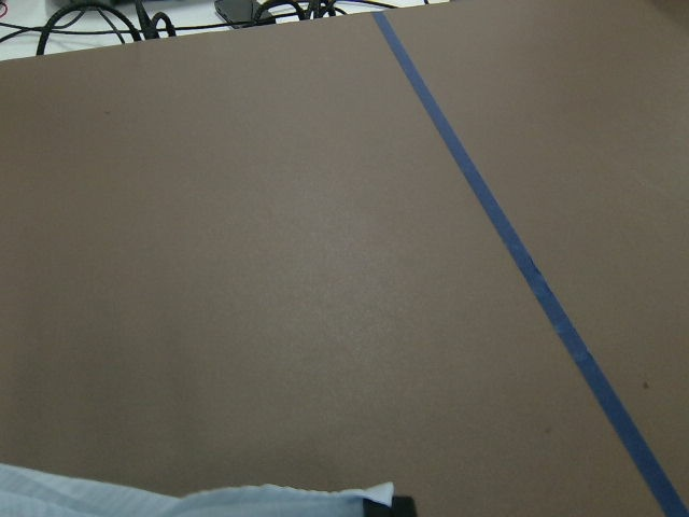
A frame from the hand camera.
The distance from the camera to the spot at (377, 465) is 21 centimetres.
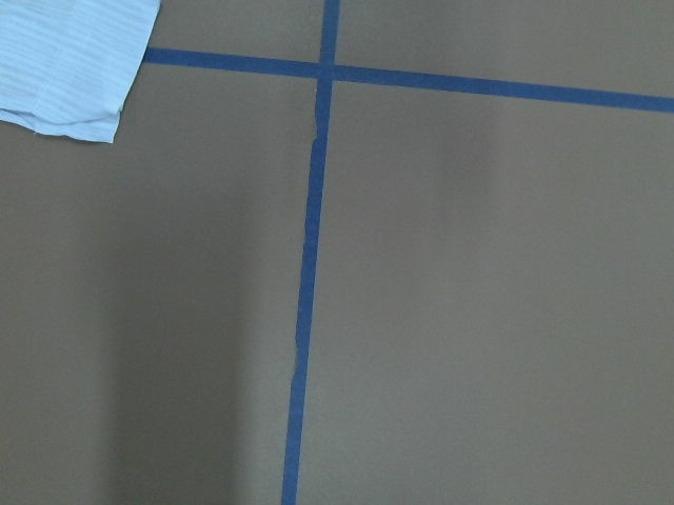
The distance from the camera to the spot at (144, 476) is 33 centimetres.
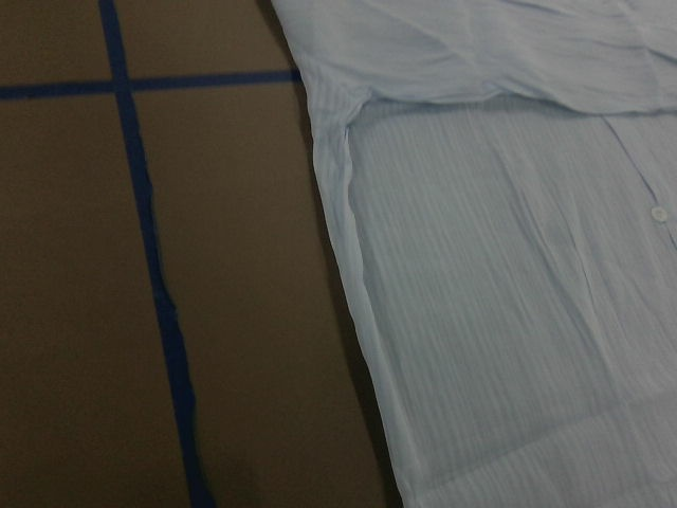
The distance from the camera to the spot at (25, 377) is 22 centimetres.
